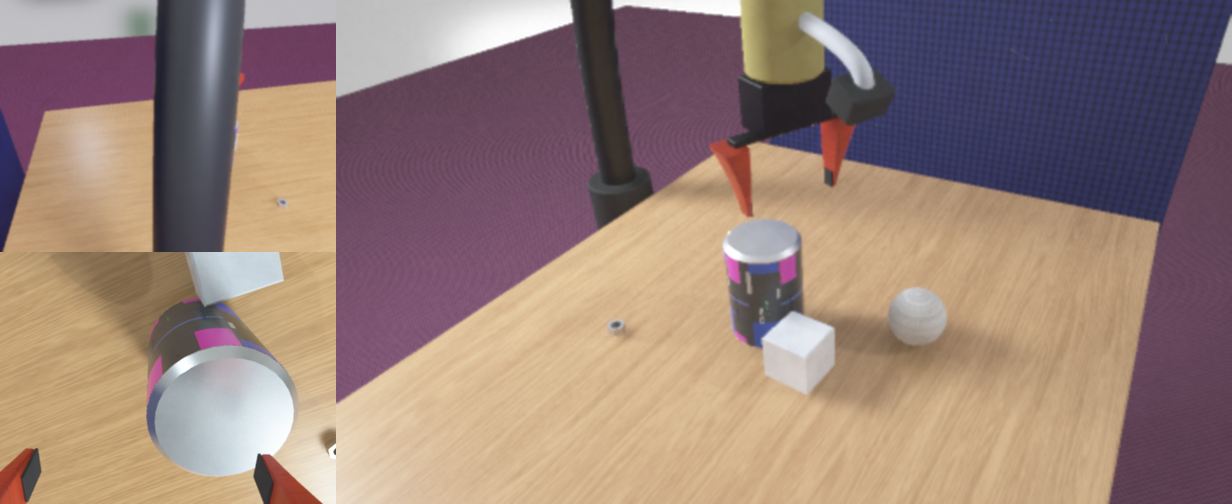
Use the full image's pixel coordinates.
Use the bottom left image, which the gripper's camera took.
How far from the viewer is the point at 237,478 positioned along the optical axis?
322 mm

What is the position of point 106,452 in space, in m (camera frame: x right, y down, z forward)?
(-0.055, 0.067, 0.304)

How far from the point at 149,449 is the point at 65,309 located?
141 mm

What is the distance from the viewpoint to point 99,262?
0.773 feet

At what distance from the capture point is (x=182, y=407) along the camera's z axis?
6.33 inches

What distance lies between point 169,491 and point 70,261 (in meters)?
0.223

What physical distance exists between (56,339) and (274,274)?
16.0 cm

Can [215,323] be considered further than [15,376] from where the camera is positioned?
No

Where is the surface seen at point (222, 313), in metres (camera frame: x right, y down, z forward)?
(0.033, -0.039, 0.209)

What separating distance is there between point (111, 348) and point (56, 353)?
1.71 inches

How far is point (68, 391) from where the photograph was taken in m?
0.277

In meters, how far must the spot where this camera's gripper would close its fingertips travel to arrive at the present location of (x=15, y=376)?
0.176

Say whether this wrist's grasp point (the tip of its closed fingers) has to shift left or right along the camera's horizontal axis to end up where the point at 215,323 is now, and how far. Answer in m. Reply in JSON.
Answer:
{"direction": "right", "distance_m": 0.034}

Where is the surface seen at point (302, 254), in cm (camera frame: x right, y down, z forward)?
(9.3, -8.5, 24.0)

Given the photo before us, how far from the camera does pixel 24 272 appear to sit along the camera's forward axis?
23.6 cm

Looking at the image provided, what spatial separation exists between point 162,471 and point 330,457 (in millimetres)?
148

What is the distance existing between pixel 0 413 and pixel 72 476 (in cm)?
8.8

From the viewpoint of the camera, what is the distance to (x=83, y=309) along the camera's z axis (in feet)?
0.817

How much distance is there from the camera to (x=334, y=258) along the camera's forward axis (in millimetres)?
243

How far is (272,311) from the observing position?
0.256 m

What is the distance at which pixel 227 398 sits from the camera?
0.524 ft
